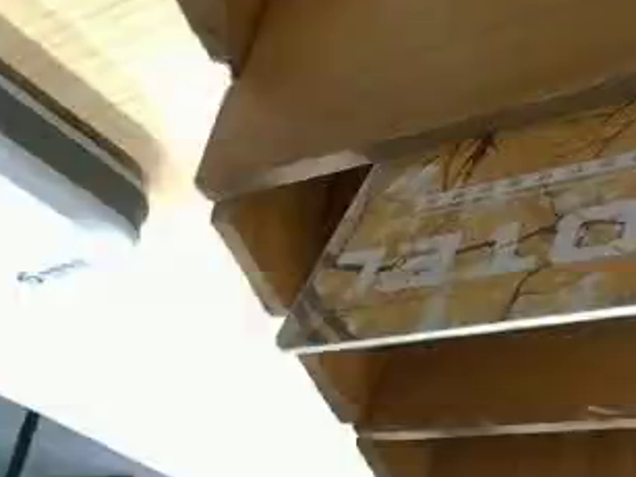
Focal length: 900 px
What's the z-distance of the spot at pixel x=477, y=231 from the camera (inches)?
3.7 inches.
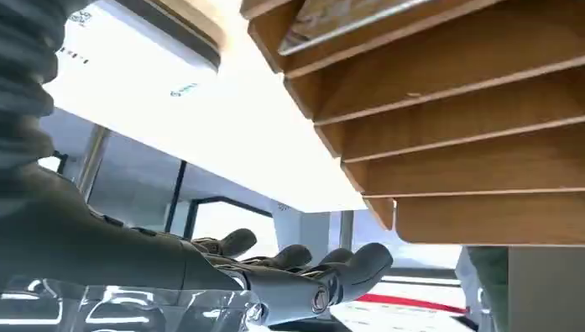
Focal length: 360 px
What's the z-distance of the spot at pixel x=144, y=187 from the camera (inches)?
150.5 inches.
